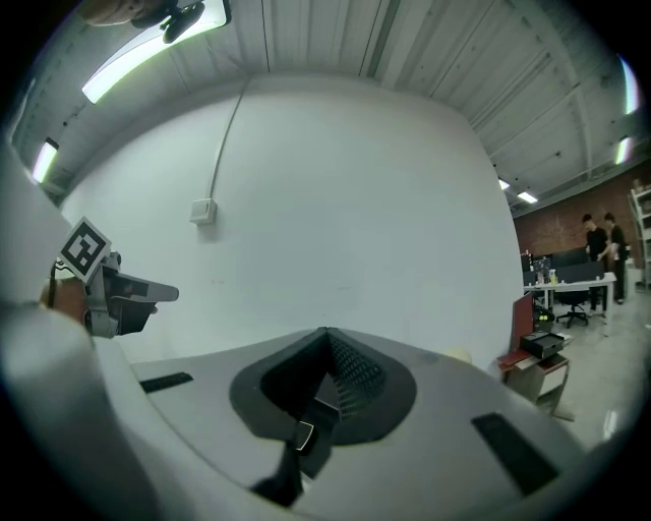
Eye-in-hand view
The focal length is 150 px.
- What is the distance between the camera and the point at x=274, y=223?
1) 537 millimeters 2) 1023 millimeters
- 1
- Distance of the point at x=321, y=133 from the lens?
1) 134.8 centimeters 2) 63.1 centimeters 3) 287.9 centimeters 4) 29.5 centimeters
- 2
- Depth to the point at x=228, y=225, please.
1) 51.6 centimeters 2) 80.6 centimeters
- 1
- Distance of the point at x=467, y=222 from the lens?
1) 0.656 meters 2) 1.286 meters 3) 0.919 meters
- 1
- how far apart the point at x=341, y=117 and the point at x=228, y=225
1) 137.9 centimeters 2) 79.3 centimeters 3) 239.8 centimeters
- 2
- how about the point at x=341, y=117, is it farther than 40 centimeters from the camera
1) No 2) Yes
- 2
